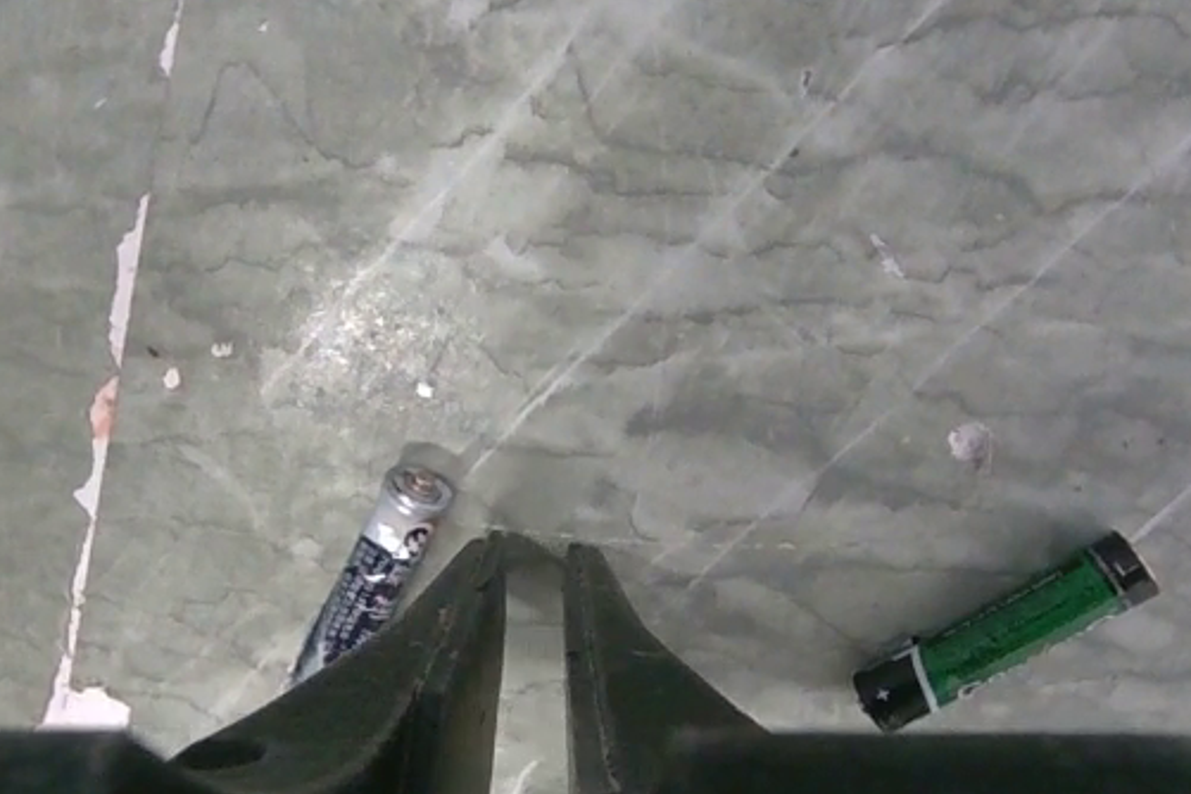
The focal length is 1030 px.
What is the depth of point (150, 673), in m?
0.167
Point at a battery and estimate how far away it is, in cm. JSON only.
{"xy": [1101, 583], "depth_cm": 13.8}
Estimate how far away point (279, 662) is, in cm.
16.4
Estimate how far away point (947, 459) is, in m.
0.142
